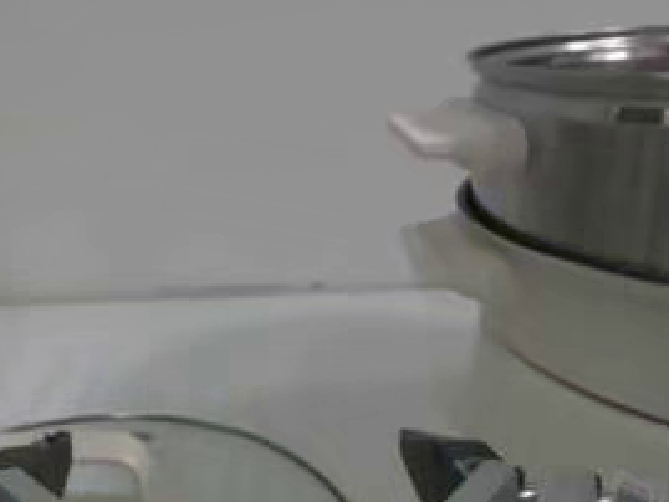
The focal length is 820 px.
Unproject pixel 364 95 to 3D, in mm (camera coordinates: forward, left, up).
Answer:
(687, -22, 128)

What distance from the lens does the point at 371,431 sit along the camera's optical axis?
0.504 meters

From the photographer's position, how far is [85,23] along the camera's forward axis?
64.4 cm

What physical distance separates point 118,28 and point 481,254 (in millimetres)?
406

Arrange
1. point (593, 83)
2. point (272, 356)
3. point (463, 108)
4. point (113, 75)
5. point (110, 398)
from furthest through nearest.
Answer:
point (113, 75), point (272, 356), point (110, 398), point (463, 108), point (593, 83)

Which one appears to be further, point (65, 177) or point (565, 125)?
point (65, 177)

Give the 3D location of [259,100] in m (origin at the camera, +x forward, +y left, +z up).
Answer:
(0.679, 0.064, 0.125)

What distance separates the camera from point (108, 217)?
0.695m

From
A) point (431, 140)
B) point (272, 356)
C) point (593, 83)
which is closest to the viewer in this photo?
point (593, 83)

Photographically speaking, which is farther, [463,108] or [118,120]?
[118,120]

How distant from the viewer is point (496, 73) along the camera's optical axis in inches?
14.43

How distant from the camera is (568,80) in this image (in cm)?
32.2

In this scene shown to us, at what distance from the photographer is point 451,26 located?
67.7cm

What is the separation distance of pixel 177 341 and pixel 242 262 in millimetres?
118

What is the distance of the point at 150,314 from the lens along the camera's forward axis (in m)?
0.684

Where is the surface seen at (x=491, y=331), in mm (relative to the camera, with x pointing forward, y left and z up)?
(406, -72, -38)

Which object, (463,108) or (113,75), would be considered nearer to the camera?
(463,108)

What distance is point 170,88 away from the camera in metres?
0.667

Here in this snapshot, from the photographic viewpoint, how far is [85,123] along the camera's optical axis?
66.8cm

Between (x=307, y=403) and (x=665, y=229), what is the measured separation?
288 mm

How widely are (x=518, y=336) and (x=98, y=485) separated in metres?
0.199

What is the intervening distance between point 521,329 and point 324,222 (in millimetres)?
360

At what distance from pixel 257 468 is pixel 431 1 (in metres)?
0.403
